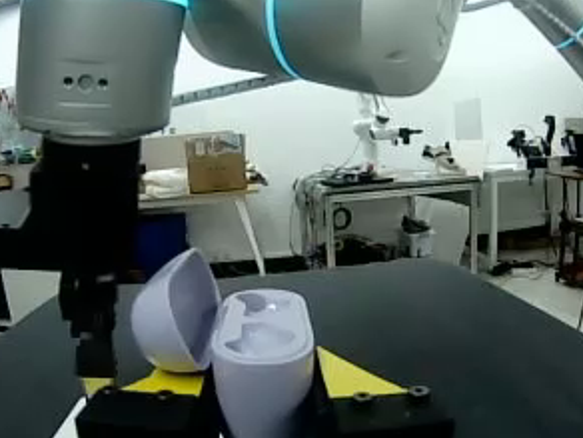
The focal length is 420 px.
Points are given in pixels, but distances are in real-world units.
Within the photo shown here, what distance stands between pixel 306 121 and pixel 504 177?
4.908ft

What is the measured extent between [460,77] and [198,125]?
211.6 cm

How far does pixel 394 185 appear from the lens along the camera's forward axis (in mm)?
2271

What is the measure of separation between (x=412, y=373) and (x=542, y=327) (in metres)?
0.179

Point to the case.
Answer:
(260, 373)

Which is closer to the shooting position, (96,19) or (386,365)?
(96,19)

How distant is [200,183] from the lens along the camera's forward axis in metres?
2.464

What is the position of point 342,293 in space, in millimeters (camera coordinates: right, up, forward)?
(75, -108, 609)

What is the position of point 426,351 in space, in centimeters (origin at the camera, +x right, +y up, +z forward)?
(14.0, -13.8, 40.9)

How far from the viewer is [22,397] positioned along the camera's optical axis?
323mm

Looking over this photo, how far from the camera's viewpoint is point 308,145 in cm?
307.8

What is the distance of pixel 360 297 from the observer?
585 millimetres

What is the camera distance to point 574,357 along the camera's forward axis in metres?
0.335

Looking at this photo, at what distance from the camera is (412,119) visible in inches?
122.16

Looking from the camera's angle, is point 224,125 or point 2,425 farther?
point 224,125

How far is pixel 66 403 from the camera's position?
32.5cm

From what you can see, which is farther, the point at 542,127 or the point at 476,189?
the point at 542,127

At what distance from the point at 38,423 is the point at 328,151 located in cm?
293.0
